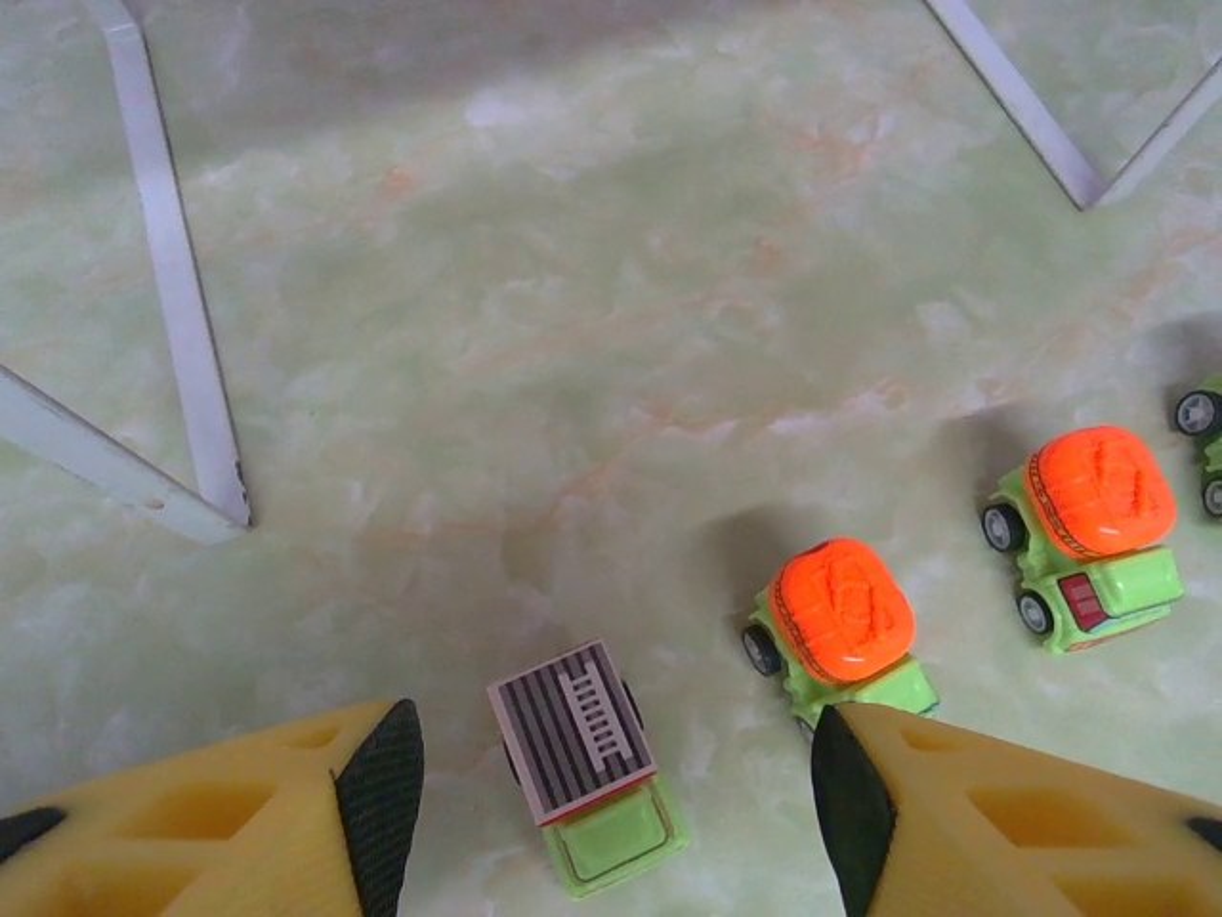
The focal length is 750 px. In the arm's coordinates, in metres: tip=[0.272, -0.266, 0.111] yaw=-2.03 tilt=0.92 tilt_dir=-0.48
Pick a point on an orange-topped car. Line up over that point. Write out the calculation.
Orange-topped car: at (833, 625)
Where the gripper would land: (612, 725)
Offset right in the image ≈ 0.047 m
Offset up in the image ≈ 0.021 m
Image right, in the arm's axes = (cos(yaw), sin(yaw)) = (cos(-2.03), sin(-2.03)) = (-0.443, -0.896)
Image up, in the arm's axes = (-sin(yaw), cos(yaw)) = (0.896, -0.443)
Move = offset right × image right + offset up × image up = 0.047 × (-0.443, -0.896) + 0.021 × (0.896, -0.443) = (-0.002, -0.051) m
Target = tip + move = (0.272, -0.266) + (-0.002, -0.051) = (0.270, -0.317) m
Distance to move = √((-0.002)² + (-0.051)²) = 0.051 m
Lined up before the move (within 0.02 m)? 0.051 ≥ 0.02, so no
